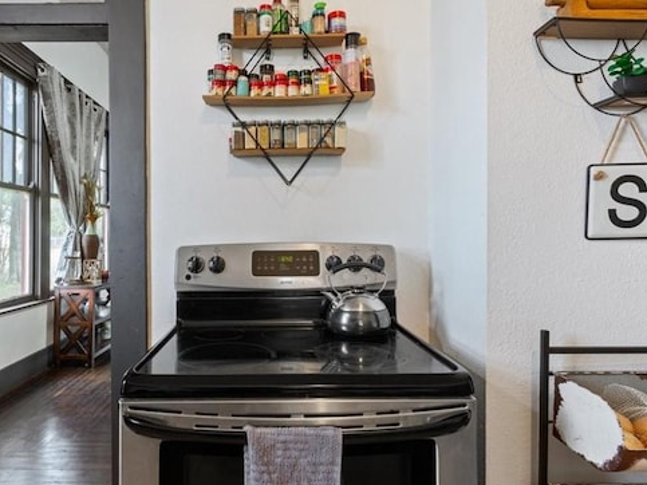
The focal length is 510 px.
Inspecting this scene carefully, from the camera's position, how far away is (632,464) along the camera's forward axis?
1.07 meters

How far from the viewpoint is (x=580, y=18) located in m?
1.24

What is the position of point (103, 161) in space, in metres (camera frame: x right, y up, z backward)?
(-2.53, 0.93, -5.71)

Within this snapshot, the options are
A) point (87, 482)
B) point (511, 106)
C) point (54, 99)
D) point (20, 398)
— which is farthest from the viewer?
point (54, 99)

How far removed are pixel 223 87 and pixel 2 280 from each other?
2940 mm

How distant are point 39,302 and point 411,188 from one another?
3.49 metres

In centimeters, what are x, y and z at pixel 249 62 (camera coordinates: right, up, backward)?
(-25, 62, -173)

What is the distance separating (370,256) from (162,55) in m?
0.98

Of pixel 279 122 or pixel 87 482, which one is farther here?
pixel 87 482

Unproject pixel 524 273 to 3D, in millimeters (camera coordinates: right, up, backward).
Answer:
(506, -80, -1330)

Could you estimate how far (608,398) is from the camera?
128 centimetres

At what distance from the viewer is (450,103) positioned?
5.17 feet

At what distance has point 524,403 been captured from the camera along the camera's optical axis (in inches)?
52.3

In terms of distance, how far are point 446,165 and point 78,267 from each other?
3968mm

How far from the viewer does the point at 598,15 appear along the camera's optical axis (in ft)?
4.07

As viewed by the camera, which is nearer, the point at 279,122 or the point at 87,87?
the point at 279,122

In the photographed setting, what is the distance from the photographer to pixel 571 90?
133cm

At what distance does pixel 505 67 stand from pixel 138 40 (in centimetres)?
116

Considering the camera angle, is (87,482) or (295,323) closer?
(295,323)

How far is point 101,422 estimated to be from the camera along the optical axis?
301 cm

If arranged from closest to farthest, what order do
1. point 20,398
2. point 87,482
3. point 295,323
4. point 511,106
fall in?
point 511,106
point 295,323
point 87,482
point 20,398

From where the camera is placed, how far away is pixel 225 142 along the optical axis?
1727 millimetres

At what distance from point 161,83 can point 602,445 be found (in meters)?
1.61
